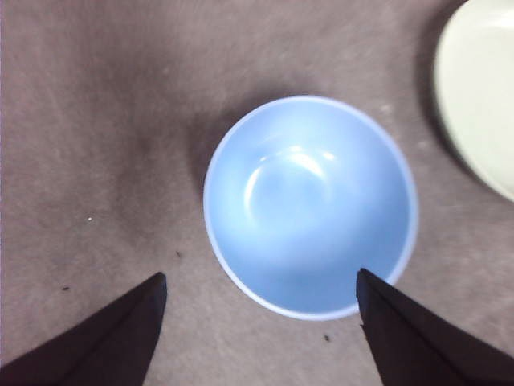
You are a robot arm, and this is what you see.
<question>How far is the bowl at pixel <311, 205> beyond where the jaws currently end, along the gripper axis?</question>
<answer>149 millimeters</answer>
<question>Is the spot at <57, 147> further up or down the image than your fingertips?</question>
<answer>up</answer>
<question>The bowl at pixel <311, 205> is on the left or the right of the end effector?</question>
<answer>right</answer>
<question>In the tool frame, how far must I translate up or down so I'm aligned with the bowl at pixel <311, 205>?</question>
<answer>down: 34 millimeters</answer>
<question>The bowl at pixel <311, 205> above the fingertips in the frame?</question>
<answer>yes</answer>
